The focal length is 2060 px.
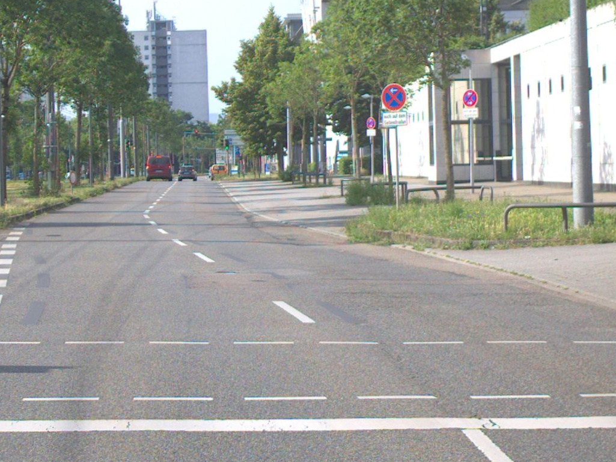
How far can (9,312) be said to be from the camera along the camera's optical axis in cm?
2057

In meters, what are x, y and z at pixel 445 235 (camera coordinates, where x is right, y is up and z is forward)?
(2.42, -0.08, 36.64)

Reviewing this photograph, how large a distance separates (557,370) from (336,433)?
13.1 feet

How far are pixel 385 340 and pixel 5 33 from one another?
115ft

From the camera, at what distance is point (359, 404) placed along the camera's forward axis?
13023 millimetres

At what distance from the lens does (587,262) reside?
29.7 m

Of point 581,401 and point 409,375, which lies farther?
point 409,375

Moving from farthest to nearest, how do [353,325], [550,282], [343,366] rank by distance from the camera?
[550,282] > [353,325] > [343,366]

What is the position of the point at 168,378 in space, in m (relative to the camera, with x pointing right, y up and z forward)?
(-0.99, -1.04, 14.60)

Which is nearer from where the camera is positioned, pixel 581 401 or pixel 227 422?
pixel 227 422

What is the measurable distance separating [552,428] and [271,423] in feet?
5.37

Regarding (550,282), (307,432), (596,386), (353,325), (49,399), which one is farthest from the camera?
(550,282)

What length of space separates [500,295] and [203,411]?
1193 cm

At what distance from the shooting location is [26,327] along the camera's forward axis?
18970 mm

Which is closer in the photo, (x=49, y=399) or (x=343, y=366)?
(x=49, y=399)

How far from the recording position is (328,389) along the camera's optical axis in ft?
45.5

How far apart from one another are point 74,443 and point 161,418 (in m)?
1.12

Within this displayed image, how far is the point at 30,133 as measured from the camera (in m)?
61.7

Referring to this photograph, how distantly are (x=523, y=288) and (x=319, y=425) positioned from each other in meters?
13.7

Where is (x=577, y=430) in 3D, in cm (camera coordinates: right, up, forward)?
(153, -112, 1181)

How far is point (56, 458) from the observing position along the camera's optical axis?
419 inches

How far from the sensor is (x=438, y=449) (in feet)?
36.0

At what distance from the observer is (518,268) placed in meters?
29.3
